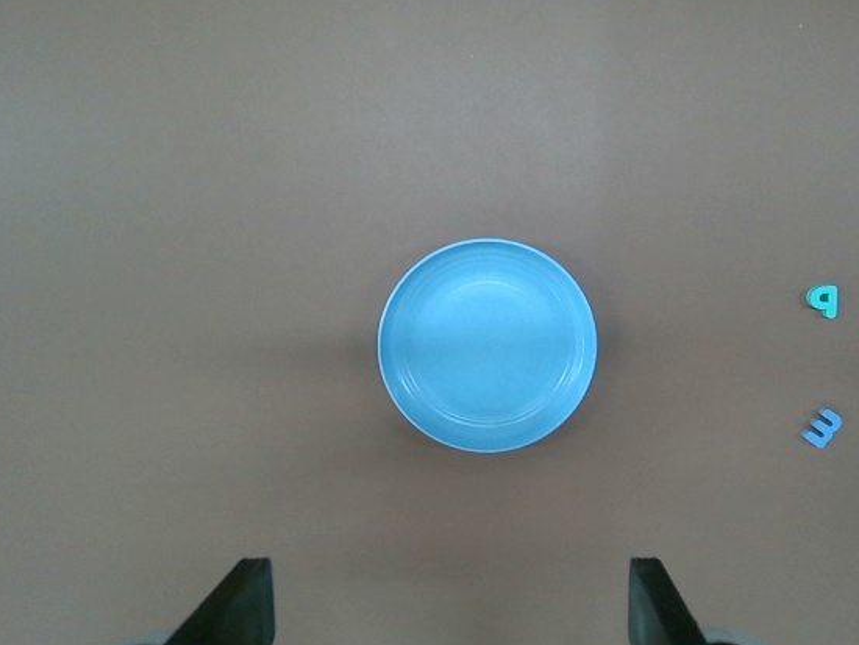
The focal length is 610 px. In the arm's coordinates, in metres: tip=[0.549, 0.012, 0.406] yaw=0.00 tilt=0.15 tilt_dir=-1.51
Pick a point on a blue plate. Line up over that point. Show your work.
Blue plate: pixel (488, 331)
Spot straight below the gripper: (475, 307)
Gap right in the image ≈ 0.011 m
Gap up in the image ≈ -0.023 m
Image right, in the arm's axes = (cos(yaw), sin(yaw)) = (cos(0.00), sin(0.00)) = (1.000, 0.000)
Image up, in the arm's axes = (-sin(yaw), cos(yaw)) = (0.000, 1.000)
Move = gap right * image right + gap up * image up = 0.011 * (1.000, 0.000) + (-0.023) * (0.000, 1.000) = (0.011, -0.023) m
Goal = tip + move = (0.549, 0.012) + (0.011, -0.023) = (0.560, -0.011) m
Distance to move = sqrt(0.011^2 + (-0.023)^2) = 0.025 m
Lined up to begin with (within 0.02 m)? 0.025 >= 0.02, so no
